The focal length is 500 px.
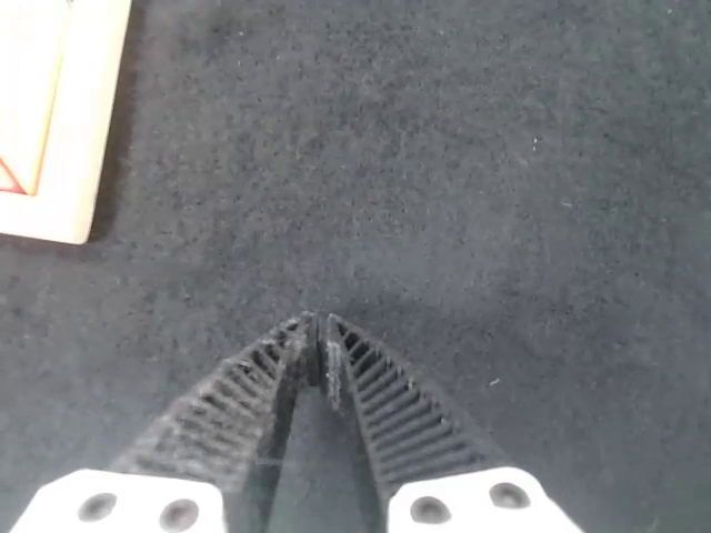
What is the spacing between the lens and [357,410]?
0.319 feet

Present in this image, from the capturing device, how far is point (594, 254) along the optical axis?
0.477ft

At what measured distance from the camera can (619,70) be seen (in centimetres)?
14.8

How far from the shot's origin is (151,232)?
13.8 centimetres

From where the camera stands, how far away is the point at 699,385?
14.5 cm

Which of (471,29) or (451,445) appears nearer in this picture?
(451,445)

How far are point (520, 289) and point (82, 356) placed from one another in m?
0.121

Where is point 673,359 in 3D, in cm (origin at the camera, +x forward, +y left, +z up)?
(14.5, -9.3, -2.9)

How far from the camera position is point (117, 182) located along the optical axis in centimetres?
13.8

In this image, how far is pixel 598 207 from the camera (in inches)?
5.75

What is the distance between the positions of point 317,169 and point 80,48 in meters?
0.069

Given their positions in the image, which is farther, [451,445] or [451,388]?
[451,388]

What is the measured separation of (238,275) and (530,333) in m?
0.083

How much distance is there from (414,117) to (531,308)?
6.4 centimetres

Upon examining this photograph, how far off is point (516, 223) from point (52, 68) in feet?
0.432

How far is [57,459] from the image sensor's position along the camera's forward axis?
133 millimetres

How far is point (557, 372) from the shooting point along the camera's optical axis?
14.3 centimetres

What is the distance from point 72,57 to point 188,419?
0.101 m

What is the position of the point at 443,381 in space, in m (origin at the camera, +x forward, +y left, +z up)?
(0.141, -0.026, -0.034)

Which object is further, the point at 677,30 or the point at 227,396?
the point at 677,30

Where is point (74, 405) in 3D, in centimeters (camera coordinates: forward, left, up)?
(13.4, 7.3, -3.9)
